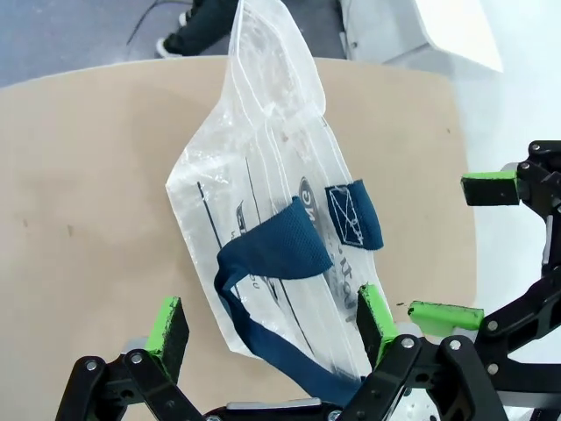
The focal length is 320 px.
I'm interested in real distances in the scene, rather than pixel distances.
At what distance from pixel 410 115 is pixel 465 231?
1.053 ft

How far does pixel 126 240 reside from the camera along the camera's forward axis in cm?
34.2

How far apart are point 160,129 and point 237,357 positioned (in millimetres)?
317

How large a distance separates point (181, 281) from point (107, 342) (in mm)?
124

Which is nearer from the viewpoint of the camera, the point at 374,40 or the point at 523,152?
the point at 523,152

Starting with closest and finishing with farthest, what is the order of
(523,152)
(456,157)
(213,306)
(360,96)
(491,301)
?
(213,306)
(360,96)
(456,157)
(523,152)
(491,301)

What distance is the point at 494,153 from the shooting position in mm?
1038

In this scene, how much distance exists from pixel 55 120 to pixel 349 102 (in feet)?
1.447

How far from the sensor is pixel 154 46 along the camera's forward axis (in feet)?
3.933

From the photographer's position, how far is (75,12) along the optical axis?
99.4 centimetres

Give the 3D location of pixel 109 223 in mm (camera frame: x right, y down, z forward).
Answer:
(-198, 10, 332)

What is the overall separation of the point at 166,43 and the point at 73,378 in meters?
1.432

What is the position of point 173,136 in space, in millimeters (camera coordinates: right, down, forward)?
(-132, -96, 369)

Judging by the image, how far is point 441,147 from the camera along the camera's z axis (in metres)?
0.636

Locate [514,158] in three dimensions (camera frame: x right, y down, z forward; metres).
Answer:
(0.895, -0.213, 0.959)

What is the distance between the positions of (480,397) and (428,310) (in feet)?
0.194

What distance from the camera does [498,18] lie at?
2.874 ft

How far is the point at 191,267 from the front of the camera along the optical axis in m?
0.380

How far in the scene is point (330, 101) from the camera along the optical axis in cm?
48.4

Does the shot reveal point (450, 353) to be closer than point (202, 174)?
Yes

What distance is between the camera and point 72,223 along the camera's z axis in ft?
1.018

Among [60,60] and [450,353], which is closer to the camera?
[450,353]

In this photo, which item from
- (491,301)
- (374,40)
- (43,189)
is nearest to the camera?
(43,189)
